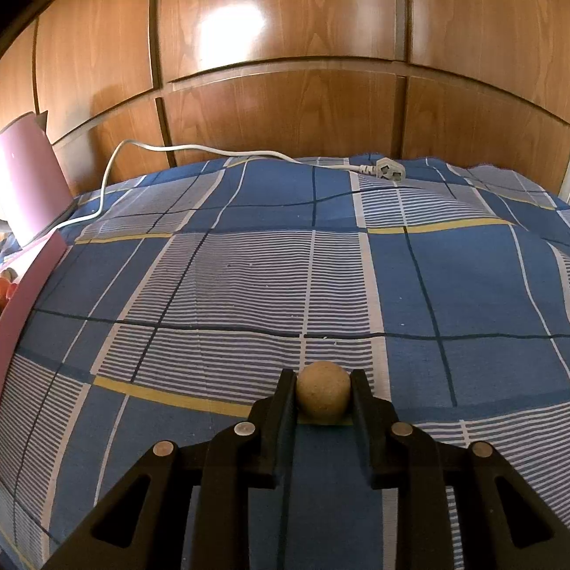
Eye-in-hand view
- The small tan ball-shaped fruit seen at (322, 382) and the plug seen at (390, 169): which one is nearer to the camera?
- the small tan ball-shaped fruit
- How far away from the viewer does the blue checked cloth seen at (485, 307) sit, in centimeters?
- 15.8 centimetres
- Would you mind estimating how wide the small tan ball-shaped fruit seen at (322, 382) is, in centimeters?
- 2.2 centimetres
